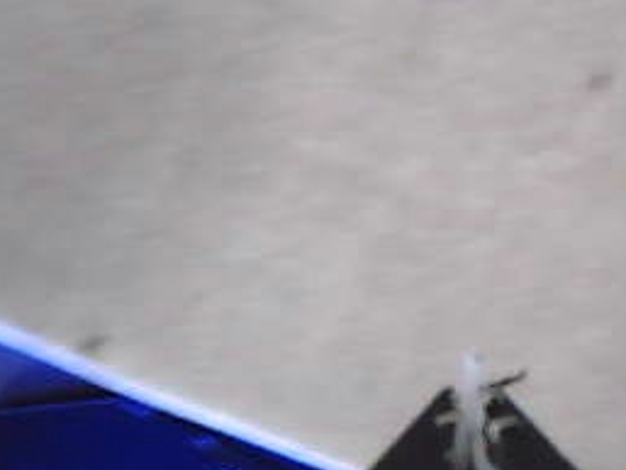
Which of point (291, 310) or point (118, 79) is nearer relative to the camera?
point (291, 310)

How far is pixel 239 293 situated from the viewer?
1.056 ft

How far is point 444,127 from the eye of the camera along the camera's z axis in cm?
31.9

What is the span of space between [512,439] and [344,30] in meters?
0.234

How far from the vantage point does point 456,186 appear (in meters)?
0.315

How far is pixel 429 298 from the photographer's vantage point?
0.311 metres

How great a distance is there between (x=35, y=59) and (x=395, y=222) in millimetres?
122

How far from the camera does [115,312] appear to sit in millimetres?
328

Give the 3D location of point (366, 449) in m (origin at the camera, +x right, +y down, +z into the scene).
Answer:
(0.015, 0.059, 0.307)

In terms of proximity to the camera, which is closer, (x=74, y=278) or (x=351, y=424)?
(x=351, y=424)

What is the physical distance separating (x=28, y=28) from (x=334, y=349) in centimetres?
13.8

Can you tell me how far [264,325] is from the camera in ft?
1.046

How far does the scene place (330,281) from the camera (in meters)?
0.317

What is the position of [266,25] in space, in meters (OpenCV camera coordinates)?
(-0.014, -0.063, 0.336)

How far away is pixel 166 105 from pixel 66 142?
0.031m

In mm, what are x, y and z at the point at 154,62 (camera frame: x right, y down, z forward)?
(-47, -52, 341)

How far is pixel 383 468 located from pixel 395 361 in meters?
0.204

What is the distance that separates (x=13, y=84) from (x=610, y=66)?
0.179m

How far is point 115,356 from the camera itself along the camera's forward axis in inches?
12.80

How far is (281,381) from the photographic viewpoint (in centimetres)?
31.5
